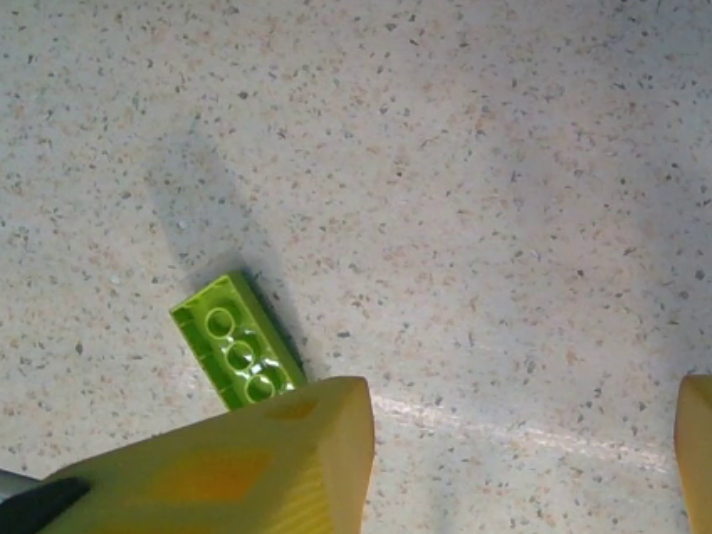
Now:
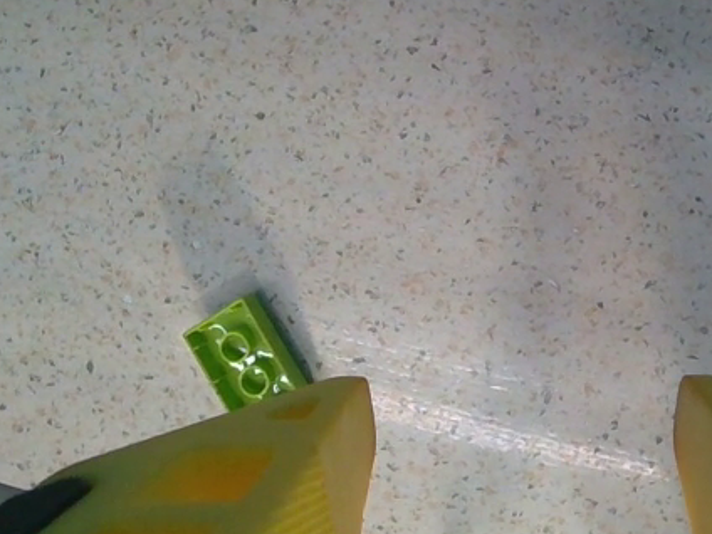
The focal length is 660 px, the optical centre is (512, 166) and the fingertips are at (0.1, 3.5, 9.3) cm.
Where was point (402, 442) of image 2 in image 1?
[387, 415]
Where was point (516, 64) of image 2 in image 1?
[492, 37]
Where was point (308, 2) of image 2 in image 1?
out of view
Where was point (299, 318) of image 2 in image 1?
[284, 294]
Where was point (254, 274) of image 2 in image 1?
[239, 252]
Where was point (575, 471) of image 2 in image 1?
[559, 439]
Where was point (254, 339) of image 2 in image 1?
[239, 315]
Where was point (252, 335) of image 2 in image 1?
[238, 310]
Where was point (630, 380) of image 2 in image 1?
[612, 347]
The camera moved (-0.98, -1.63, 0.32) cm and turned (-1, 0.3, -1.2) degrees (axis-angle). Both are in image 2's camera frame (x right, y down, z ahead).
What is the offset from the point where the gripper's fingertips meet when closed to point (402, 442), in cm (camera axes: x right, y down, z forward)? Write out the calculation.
In image 1: (387, 415)
Lens distortion: small
With the camera's turn undone = (387, 415) rotated by (1, -0.3, 1.2) degrees = (379, 399)
Shift in y = 399 - 442 = -43 px
Pixels from centre = 399 - 166 = 233 px
Depth = (focal length * move down - pixels from centre * move ahead) / shift = (660 * (-1.63) - 233 * 0.32) / (-43) = (-1075.8 - 74.56) / (-43) = -1150.36 / (-43) = 26.8 cm
Right of the camera = (x - centre x) * depth / focal length = (402 - 512) * 26.8 / 660 = -4.5 cm
Down from the camera = (y - centre y) * depth / focal length = (442 - 166) * 26.8 / 660 = 11.2 cm
From the fingertips = (right, down, depth) - fingertips = (-4.5, 11.2, 26.8) - (0.1, 3.5, 9.3) = (-4.6, 7.7, 17.5) cm
Would closing now pinch that exact spot? no
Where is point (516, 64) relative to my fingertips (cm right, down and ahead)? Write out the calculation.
In image 1: (492, 37)
Lens distortion: small
With the camera's turn undone = (492, 37) rotated by (1, -0.3, 1.2) degrees = (491, 25)
Shift in y = 25 - 64 = -39 px
Pixels from centre = 25 - 166 = -141 px
Depth = (focal length * move down - pixels from centre * move ahead) / shift = (660 * (-1.63) - (-141) * 0.32) / (-39) = (-1075.8 - (-45.12)) / (-39) = -1030.68 / (-39) = 26.4 cm
Right of the camera = (x - centre x) * depth / focal length = (516 - 512) * 26.4 / 660 = 0.2 cm
Down from the camera = (y - centre y) * depth / focal length = (64 - 166) * 26.4 / 660 = -4.1 cm
From the fingertips = (right, down, depth) - fingertips = (0.2, -4.1, 26.4) - (0.1, 3.5, 9.3) = (0.1, -7.6, 17.1) cm
Would closing now pinch that exact spot? no
